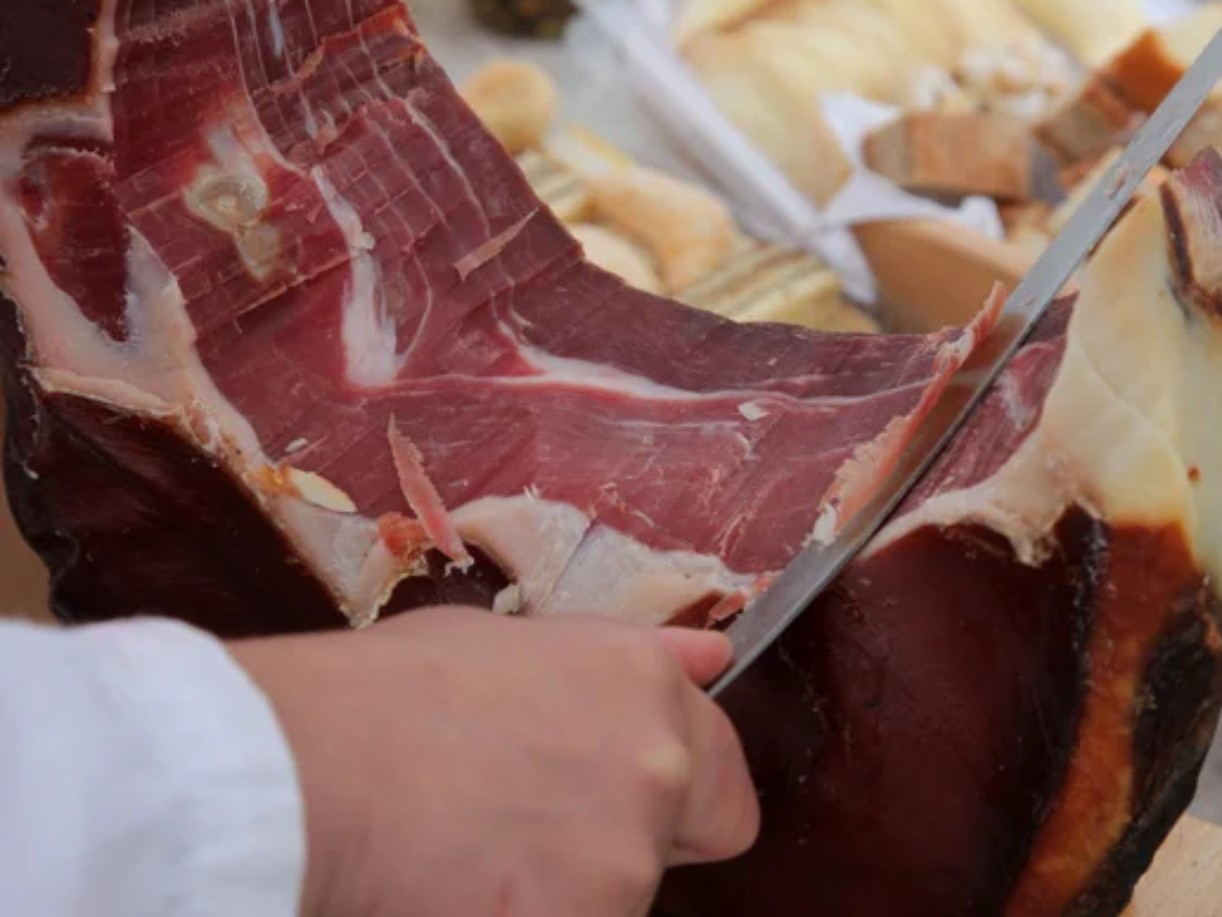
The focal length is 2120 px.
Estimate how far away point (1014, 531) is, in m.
0.507
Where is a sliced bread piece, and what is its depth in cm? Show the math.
Location: (955, 155)
Endpoints: (865, 145), (1028, 159)
Size in the image = sqrt((1028 - 865)^2 + (159 - 145)^2) = 164 px
Physical size ≈ 7.0 cm
Distance = focal length * physical size / size in the image = 2120 * 7.0 / 164 = 90.5 cm
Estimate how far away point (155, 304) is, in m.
0.568
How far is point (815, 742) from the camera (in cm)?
53.5
